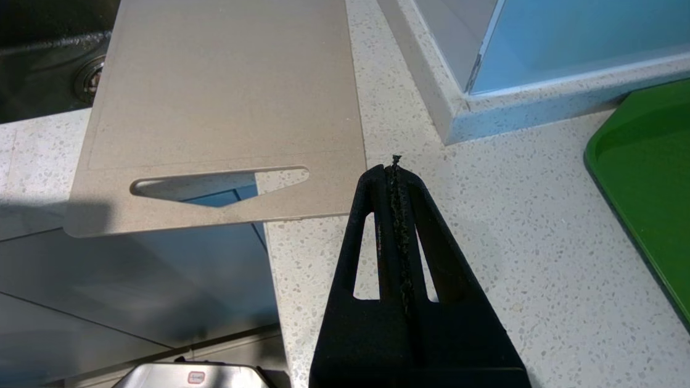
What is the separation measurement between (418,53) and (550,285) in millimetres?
223

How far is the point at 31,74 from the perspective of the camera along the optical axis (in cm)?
68.0

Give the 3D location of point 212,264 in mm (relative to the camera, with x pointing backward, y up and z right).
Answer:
(-555, -99, -185)

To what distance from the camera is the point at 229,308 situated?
788 mm

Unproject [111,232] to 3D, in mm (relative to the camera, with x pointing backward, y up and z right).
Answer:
(-315, -31, -185)

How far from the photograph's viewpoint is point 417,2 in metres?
0.360

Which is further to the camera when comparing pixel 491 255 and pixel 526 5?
pixel 491 255

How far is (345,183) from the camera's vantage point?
333mm

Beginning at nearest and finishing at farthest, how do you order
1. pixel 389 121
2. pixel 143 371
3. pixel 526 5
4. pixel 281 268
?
pixel 526 5
pixel 281 268
pixel 389 121
pixel 143 371

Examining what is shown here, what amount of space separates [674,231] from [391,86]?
10.61 inches

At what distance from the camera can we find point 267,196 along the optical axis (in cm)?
32.9

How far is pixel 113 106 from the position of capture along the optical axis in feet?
1.226

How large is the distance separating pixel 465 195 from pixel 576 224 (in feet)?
0.301

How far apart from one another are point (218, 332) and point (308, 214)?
0.763 meters

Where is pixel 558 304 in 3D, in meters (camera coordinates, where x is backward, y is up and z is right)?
(-0.285, -0.081, 0.157)

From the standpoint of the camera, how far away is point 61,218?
1.099 feet

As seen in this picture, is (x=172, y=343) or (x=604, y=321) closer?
(x=604, y=321)

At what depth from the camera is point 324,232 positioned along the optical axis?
31.5 centimetres

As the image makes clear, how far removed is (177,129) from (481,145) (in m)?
0.275

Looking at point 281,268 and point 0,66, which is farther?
point 0,66

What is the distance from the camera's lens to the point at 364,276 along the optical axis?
301 millimetres

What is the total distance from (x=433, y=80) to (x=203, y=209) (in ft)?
0.718

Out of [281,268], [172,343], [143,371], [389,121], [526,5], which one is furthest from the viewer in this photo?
[172,343]
